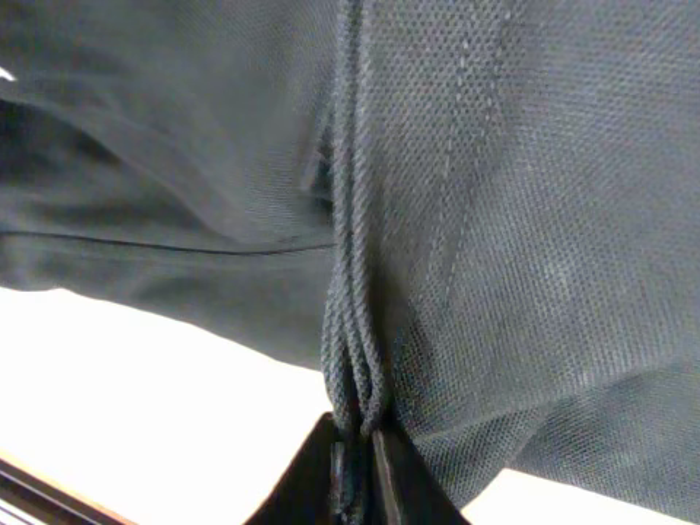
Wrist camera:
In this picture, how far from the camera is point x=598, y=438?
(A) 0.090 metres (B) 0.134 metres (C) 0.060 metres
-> B
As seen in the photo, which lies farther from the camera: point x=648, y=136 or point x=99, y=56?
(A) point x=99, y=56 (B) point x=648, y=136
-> A
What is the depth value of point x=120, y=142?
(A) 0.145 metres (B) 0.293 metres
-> A
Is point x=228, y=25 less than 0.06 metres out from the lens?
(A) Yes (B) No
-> B
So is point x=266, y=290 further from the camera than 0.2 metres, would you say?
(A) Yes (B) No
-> B
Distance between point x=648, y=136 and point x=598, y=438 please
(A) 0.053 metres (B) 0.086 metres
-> B
